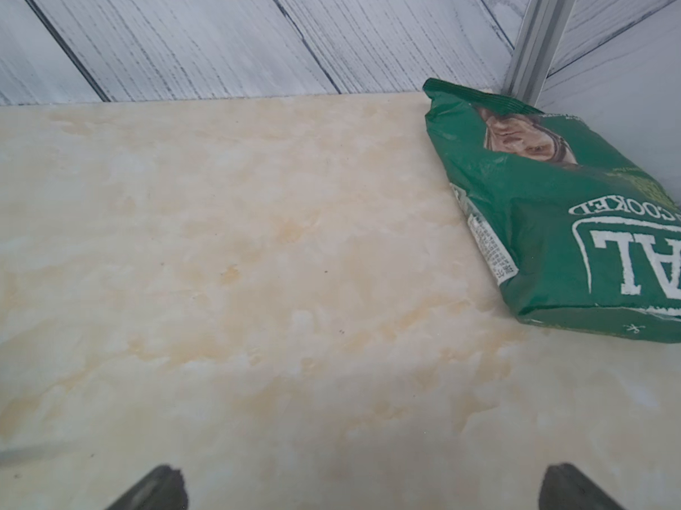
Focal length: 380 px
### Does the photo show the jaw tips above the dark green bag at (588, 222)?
No

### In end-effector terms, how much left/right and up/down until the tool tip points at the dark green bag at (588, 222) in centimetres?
Right by 12 centimeters and up by 1 centimeter

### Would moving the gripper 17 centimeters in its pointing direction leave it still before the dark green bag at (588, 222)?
No

